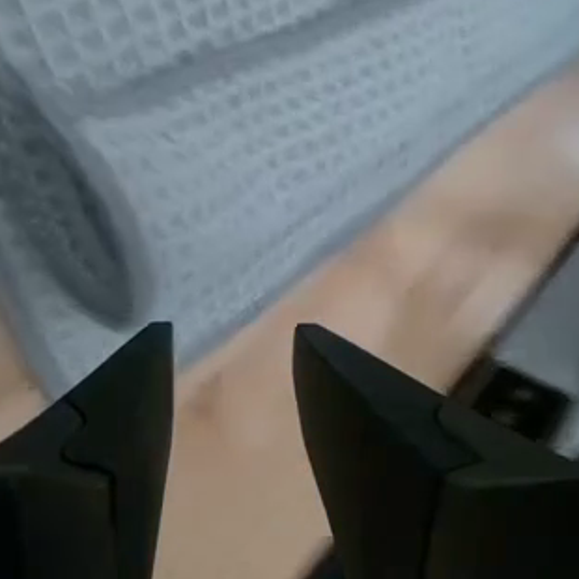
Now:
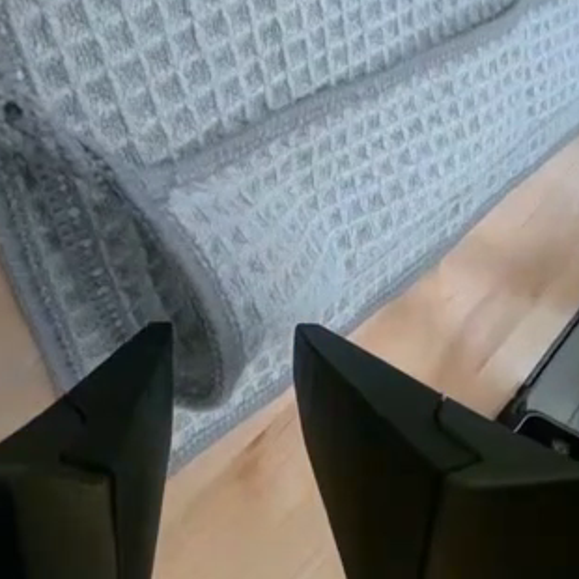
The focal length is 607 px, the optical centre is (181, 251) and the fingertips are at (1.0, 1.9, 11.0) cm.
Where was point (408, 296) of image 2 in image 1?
[357, 243]
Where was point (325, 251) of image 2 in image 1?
[261, 198]
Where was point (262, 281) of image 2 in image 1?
[193, 214]
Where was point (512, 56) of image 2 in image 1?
[446, 14]
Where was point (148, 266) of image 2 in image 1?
[76, 195]
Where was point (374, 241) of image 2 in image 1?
[314, 186]
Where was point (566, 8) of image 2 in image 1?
out of view
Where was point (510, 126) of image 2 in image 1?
[450, 81]
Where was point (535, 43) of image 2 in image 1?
[469, 2]
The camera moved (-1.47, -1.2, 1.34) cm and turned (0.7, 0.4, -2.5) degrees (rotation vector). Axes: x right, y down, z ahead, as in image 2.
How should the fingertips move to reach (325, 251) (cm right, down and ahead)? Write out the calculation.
In image 1: (261, 198)
Lens distortion: small
Corrected for the turn = (261, 198) rotated by (-0.7, -0.4, 2.5) degrees = (259, 209)
Disparity in x = 259 - 325 = -66 px
Pixels from centre = 259 - 181 = 78 px
Depth = (focal length * move right - pixels from centre * move ahead) / disparity = (607 * (-1.47) - 78 * 1.34) / (-66) = (-892.29 - 104.52) / (-66) = -996.81 / (-66) = 15.1 cm
Right of the camera = (x - centre x) * depth / focal length = (325 - 181) * 15.1 / 607 = 3.6 cm
Down from the camera = (y - centre y) * depth / focal length = (251 - 251) * 15.1 / 607 = 0.0 cm
From the fingertips = (right, down, depth) - fingertips = (3.6, 0.0, 15.1) - (1.0, 1.9, 11.0) = (2.6, -1.9, 4.1) cm
Between the fingers? no
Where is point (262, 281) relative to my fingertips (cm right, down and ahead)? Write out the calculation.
In image 1: (193, 214)
Lens distortion: small
Corrected for the turn = (193, 214) rotated by (-0.7, -0.4, 2.5) degrees = (190, 222)
Disparity in x = 190 - 262 = -72 px
Pixels from centre = 190 - 181 = 9 px
Depth = (focal length * move right - pixels from centre * move ahead) / disparity = (607 * (-1.47) - 9 * 1.34) / (-72) = (-892.29 - 12.06) / (-72) = -904.35 / (-72) = 12.6 cm
Right of the camera = (x - centre x) * depth / focal length = (262 - 181) * 12.6 / 607 = 1.7 cm
Down from the camera = (y - centre y) * depth / focal length = (281 - 251) * 12.6 / 607 = 0.6 cm
From the fingertips = (right, down, depth) - fingertips = (1.7, 0.6, 12.6) - (1.0, 1.9, 11.0) = (0.7, -1.3, 1.6) cm
Between the fingers? no
